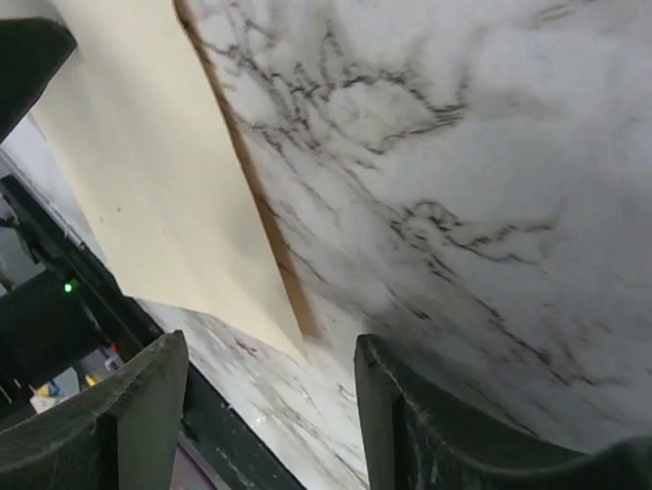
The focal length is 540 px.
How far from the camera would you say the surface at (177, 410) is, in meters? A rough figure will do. 0.13
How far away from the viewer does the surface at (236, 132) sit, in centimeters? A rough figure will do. 14
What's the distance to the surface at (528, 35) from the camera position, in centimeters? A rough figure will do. 8
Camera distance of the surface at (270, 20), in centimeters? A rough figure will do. 11
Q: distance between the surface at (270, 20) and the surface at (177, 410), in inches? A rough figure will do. 4
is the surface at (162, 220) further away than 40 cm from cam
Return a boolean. false
